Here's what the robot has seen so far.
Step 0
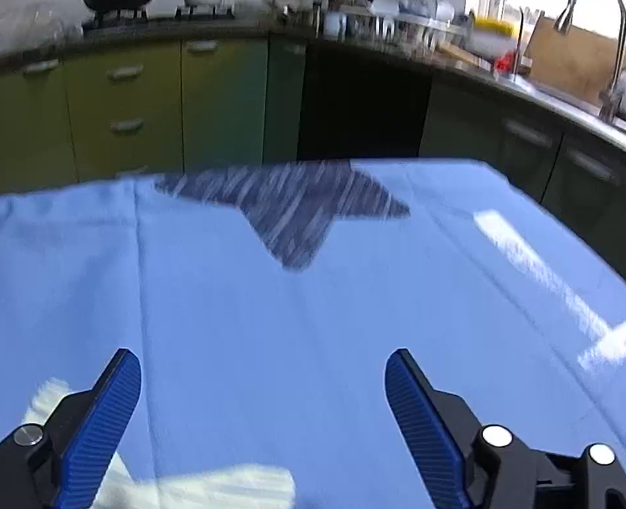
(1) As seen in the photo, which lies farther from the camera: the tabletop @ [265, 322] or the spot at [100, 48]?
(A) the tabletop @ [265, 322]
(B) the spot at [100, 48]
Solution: B
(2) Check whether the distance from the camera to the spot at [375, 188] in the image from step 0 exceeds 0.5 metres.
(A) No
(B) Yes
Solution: A
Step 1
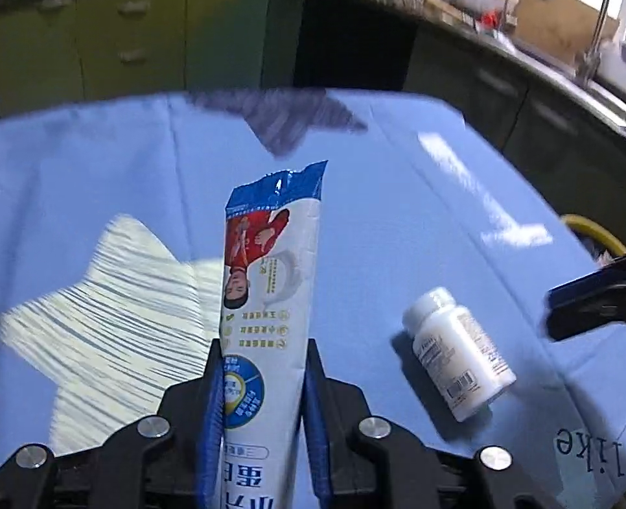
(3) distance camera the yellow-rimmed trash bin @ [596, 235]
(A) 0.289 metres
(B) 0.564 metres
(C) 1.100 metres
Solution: B
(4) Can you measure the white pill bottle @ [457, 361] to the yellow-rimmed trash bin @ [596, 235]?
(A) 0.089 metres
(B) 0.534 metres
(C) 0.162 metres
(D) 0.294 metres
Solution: B
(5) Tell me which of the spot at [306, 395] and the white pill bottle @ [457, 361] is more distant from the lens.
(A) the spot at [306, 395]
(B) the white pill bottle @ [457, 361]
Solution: B
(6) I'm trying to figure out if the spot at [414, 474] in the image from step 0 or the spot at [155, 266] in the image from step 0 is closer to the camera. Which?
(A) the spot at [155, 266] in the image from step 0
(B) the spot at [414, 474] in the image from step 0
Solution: B
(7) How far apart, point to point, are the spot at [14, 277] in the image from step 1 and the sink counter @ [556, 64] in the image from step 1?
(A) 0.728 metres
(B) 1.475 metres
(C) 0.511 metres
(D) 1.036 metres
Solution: B
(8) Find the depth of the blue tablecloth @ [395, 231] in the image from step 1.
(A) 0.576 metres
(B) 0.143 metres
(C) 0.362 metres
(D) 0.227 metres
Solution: C
